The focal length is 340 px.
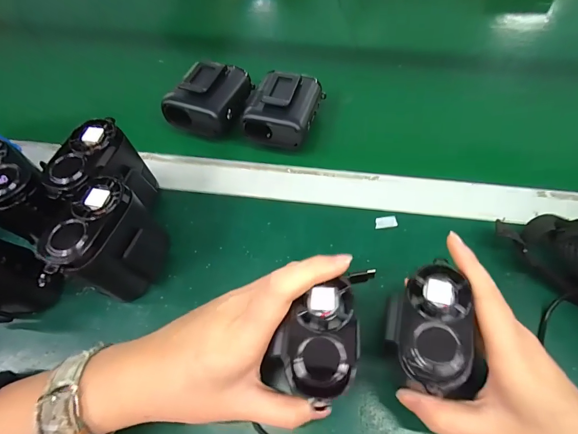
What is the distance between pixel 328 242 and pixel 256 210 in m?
0.076

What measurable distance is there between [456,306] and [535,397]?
58 millimetres

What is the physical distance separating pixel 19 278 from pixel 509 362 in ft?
1.078

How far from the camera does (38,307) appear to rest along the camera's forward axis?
0.940ft

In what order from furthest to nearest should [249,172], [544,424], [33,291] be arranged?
[249,172]
[33,291]
[544,424]

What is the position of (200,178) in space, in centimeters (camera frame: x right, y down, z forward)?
(-8.6, -3.8, 34.2)

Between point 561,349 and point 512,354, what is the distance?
11.2 centimetres

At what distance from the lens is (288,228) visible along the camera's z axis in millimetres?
313

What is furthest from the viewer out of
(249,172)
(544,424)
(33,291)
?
(249,172)

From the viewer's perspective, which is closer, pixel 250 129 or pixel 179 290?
pixel 179 290

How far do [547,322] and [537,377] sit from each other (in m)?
0.110

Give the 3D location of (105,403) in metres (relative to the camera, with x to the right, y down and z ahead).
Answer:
(-0.097, 0.099, 0.190)

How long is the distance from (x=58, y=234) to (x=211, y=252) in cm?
11.2

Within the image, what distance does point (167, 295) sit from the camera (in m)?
0.288

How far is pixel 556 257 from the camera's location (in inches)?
9.98

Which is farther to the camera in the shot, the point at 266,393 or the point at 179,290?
the point at 179,290

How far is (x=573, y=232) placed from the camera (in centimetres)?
24.9

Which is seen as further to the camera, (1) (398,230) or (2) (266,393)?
(1) (398,230)

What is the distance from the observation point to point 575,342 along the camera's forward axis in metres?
0.240

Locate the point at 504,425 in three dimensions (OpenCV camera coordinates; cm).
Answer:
(11.7, 11.2, 17.4)

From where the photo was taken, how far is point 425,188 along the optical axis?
1.050 feet

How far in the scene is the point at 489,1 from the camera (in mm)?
619

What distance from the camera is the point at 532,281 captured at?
0.268 meters
